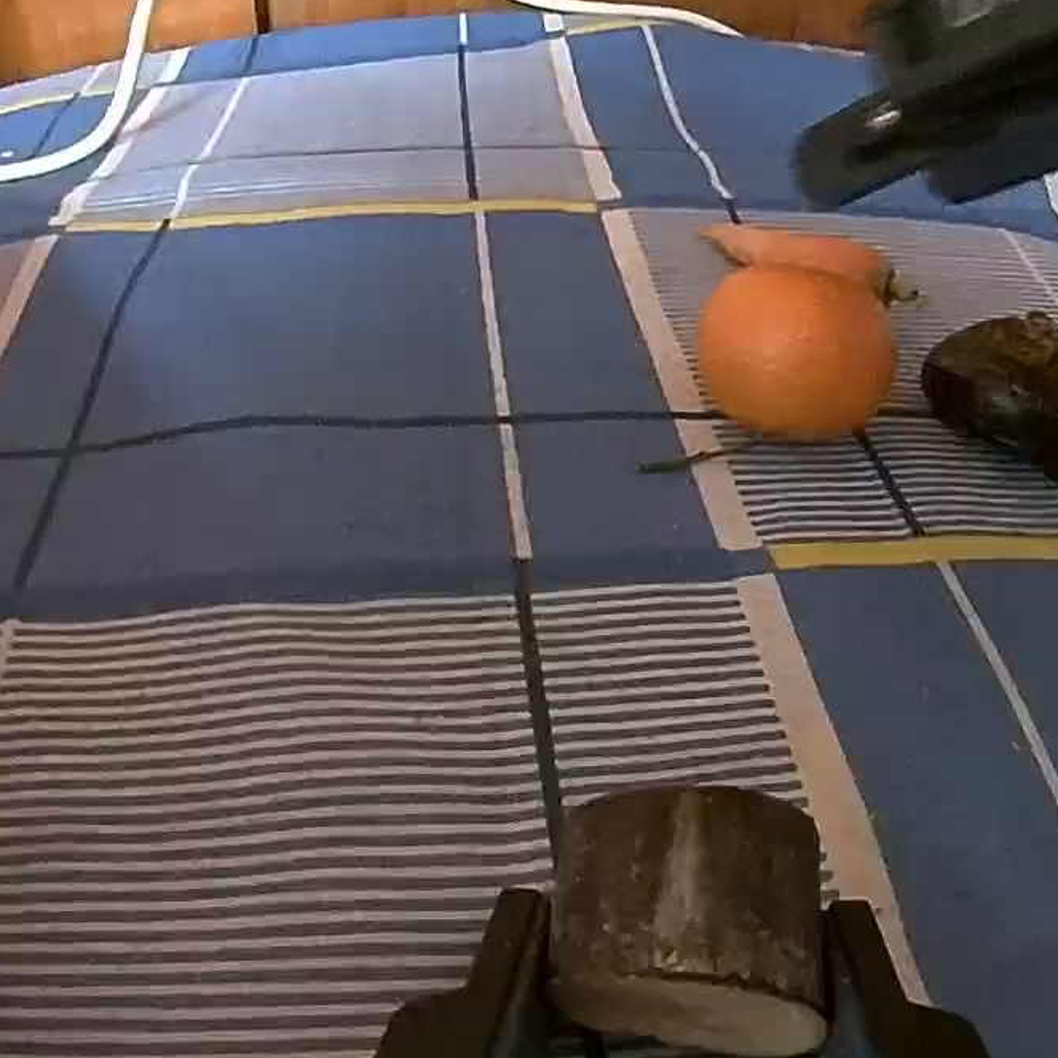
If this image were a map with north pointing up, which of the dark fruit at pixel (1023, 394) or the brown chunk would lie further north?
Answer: the dark fruit
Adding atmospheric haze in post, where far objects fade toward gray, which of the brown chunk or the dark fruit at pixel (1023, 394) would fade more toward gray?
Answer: the dark fruit
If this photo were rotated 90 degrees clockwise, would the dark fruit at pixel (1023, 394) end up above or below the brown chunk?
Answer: below
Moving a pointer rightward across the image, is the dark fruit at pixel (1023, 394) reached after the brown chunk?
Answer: yes
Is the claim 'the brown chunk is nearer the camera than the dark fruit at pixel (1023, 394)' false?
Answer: no
